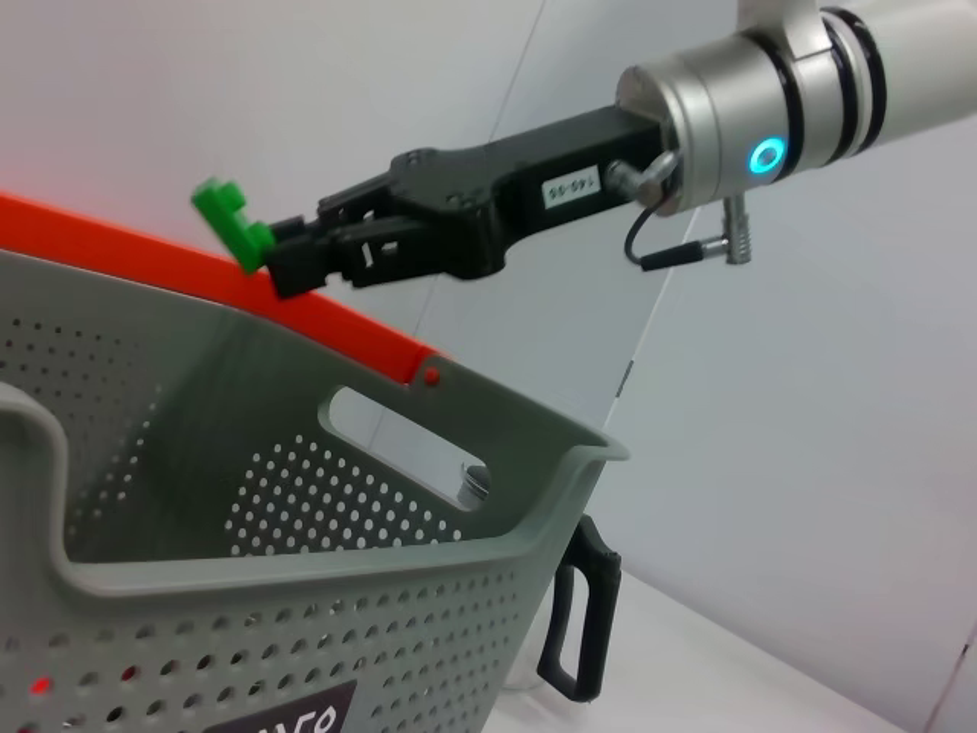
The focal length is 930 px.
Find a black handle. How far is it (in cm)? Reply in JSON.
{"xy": [588, 553], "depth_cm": 55.8}
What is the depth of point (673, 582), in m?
0.954
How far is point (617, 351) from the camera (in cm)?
95.3
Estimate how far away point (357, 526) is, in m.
0.474
